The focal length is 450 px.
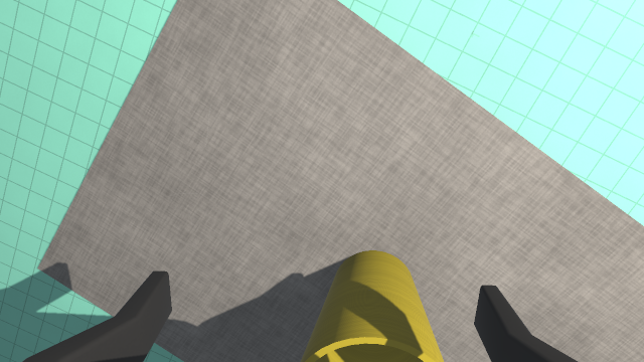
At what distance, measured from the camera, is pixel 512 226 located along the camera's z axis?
0.26 metres

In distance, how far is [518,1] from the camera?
22.6 cm

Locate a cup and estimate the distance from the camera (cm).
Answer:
(372,315), 19.5 cm

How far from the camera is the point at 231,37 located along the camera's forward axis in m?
0.24

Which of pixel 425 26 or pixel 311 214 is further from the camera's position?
pixel 311 214

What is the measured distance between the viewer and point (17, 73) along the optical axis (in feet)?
0.88

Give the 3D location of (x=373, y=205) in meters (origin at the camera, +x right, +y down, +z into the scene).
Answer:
(0.030, 0.014, 0.265)

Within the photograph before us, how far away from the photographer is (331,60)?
0.796ft

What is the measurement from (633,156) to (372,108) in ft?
0.47

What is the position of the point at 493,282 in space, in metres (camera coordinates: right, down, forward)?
(0.103, 0.061, 0.271)

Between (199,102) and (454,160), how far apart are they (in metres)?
0.15

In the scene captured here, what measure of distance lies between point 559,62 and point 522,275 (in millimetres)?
122

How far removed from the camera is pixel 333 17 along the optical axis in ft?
0.77

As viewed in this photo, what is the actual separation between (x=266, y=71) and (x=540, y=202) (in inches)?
6.68

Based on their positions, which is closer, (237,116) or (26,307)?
(237,116)

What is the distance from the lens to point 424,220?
0.26 meters

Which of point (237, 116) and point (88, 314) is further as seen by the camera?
point (88, 314)

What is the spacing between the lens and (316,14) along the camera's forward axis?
0.24m
